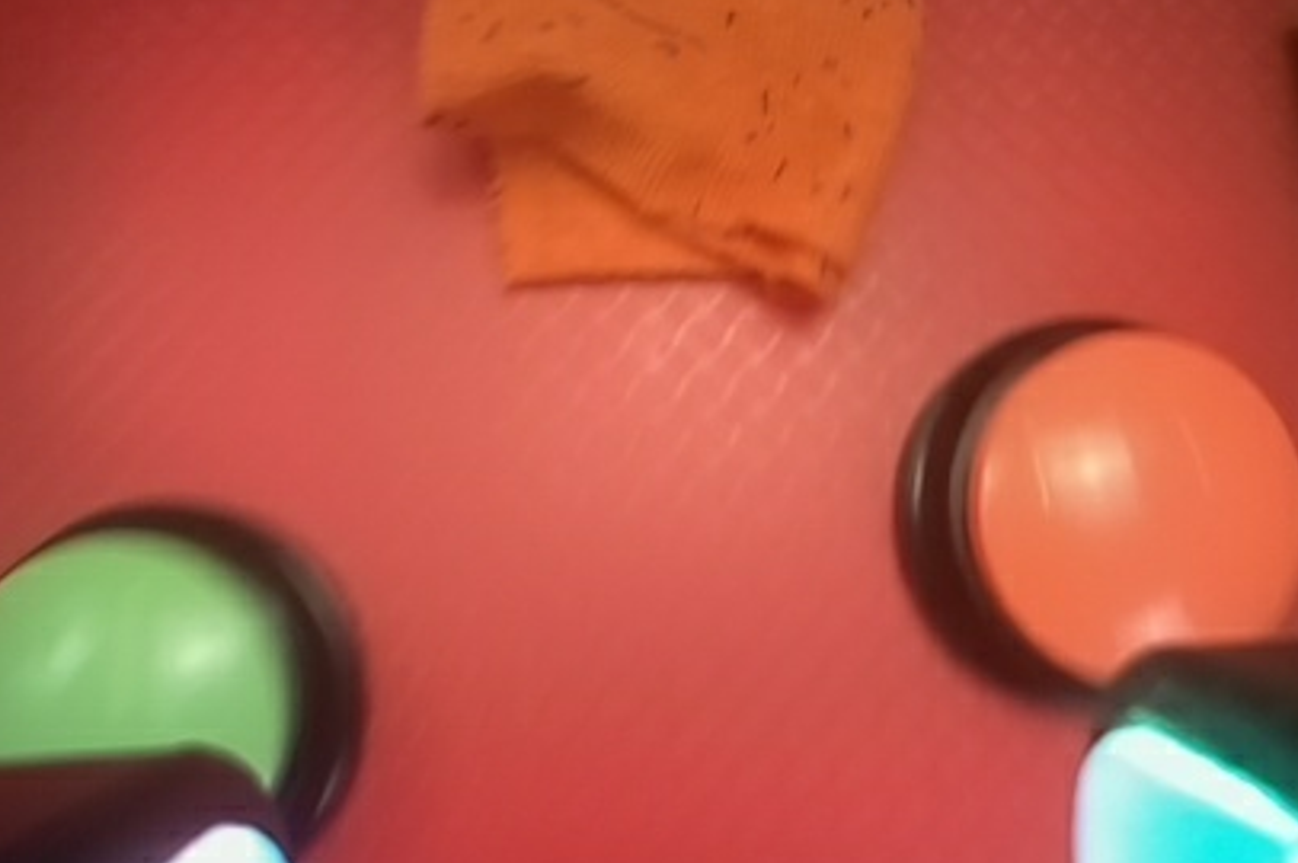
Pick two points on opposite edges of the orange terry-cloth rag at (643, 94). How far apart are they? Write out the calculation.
Actual size ≈ 10.1 cm
Endpoints: (419, 85), (904, 105)
Size in the image = sqrt((904 - 419)^2 + (105 - 85)^2) = 485 px
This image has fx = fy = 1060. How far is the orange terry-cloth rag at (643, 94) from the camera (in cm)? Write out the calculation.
Depth = focal length * actual size / size in the image = 1060 * 10.1 / 485 = 22.1 cm
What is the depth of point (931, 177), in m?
0.25
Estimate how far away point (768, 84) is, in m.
0.23
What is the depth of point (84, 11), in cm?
24.5
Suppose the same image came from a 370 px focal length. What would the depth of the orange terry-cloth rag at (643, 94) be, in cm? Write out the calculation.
Depth = focal length * actual size / size in the image = 370 * 10.1 / 485 = 7.7 cm
